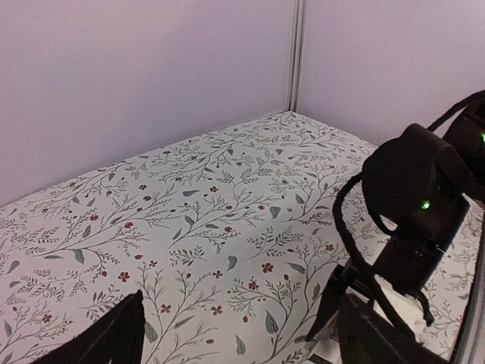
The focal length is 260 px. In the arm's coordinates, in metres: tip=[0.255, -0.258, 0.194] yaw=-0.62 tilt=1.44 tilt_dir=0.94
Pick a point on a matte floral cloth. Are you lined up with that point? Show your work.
Matte floral cloth: pixel (213, 223)
Where the gripper would land if lowered straight down: below the image
Error right in the image: about -0.035 m
Error up in the image: about 0.255 m
Image right, in the arm's axes = (cos(yaw), sin(yaw)) = (cos(-0.62), sin(-0.62)) = (0.814, -0.581)
Image up, in the arm's axes = (-sin(yaw), cos(yaw)) = (0.581, 0.814)
Move = error right * image right + error up * image up = -0.035 * (0.814, -0.581) + 0.255 * (0.581, 0.814) = (0.120, 0.228) m
Goal = tip + move = (0.255, -0.258) + (0.120, 0.228) = (0.375, -0.030) m
Distance to move = sqrt(0.120^2 + 0.228^2) = 0.258 m
Lined up (within 0.02 m)? 0.258 >= 0.02, so no
